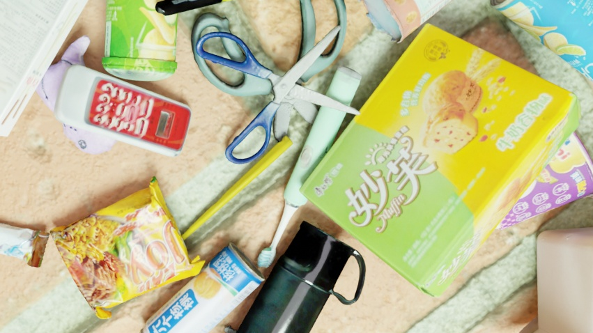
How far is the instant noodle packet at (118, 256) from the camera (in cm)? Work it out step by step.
Opposite edges: (72, 278), (176, 224)
True span across the view ≈ 11.8 cm
Span in the image = √((176 - 72)² + (278 - 224)²) = 117 px
Focal length ≈ 640 px
Depth = focal length · true span / span in the image = 640 · 11.8 / 117 = 64.5 cm
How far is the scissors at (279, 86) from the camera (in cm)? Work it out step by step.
Opposite edges: (225, 149), (357, 110)
True span across the view ≈ 13.4 cm
Span in the image = √((357 - 225)² + (149 - 110)²) = 138 px
Depth = focal length · true span / span in the image = 640 · 13.4 / 138 = 62.1 cm
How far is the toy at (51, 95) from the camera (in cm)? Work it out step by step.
Opposite edges: (72, 42), (99, 153)
True span across the view ≈ 11.2 cm
Span in the image = √((99 - 72)² + (153 - 42)²) = 114 px
Depth = focal length · true span / span in the image = 640 · 11.2 / 114 = 62.9 cm
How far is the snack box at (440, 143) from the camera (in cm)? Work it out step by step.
Opposite edges: (511, 63), (364, 246)
True span across the view ≈ 22.1 cm
Span in the image = √((511 - 364)² + (246 - 63)²) = 235 px
Depth = focal length · true span / span in the image = 640 · 22.1 / 235 = 60.2 cm
